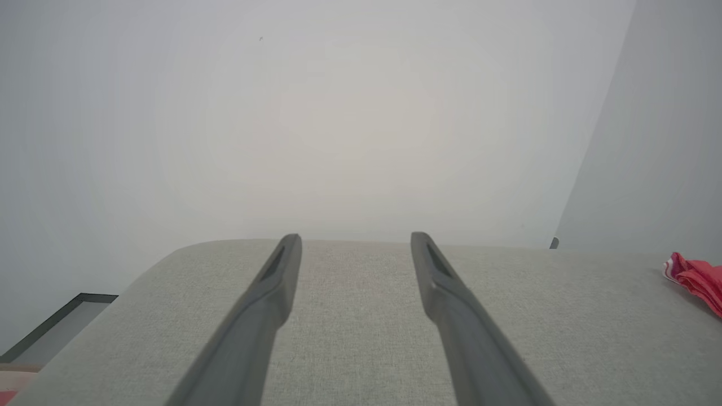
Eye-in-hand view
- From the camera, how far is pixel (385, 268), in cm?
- 35.9 centimetres.
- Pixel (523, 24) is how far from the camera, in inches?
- 19.4 inches.
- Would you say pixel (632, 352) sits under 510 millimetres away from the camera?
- Yes.
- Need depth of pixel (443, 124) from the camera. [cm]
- 56.0 centimetres.
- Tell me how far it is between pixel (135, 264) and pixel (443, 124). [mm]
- 827 millimetres.
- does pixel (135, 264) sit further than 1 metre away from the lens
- No.
